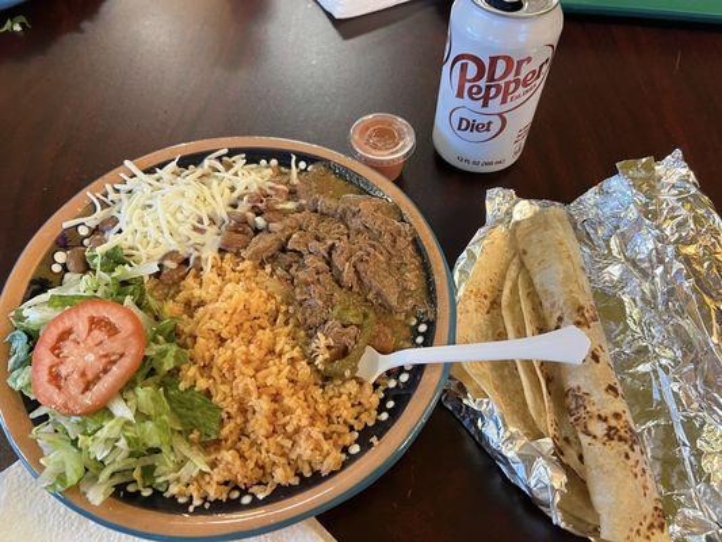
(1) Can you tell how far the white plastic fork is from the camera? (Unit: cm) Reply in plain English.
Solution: 48.9cm.
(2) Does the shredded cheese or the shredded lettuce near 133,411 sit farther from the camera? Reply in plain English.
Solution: The shredded cheese is further.
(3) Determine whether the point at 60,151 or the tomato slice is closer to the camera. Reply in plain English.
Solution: That's the tomato slice.
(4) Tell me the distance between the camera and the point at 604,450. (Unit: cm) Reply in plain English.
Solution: Somewhere near 48.3cm.
